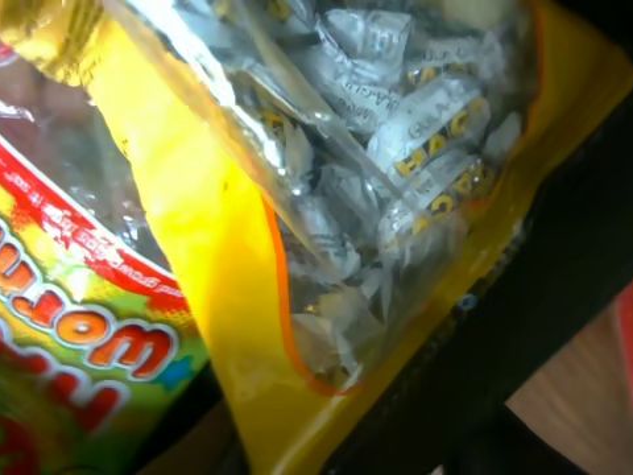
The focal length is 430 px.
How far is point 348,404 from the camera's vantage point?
0.074 m

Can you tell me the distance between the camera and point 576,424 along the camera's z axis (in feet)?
0.535

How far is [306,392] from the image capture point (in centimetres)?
7.2

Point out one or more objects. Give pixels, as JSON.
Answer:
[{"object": "yellow bag", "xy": [371, 158]}]

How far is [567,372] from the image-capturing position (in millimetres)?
156

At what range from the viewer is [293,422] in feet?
0.230

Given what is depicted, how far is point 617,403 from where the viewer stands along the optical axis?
0.161m

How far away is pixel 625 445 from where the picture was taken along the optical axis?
0.550 ft

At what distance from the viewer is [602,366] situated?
0.512 feet
